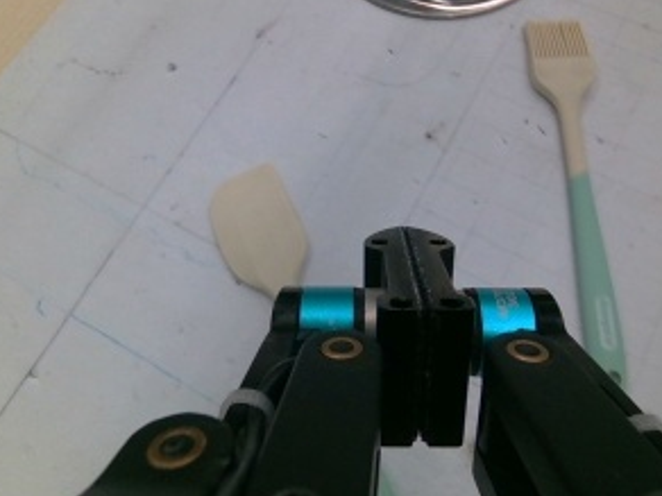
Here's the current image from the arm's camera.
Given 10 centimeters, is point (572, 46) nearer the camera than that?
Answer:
Nope.
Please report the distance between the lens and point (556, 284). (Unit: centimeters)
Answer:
22.9
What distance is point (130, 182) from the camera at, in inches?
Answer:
10.6
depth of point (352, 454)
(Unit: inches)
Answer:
1.9
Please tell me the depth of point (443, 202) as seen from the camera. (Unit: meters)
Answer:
0.247
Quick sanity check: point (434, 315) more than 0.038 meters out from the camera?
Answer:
Yep.
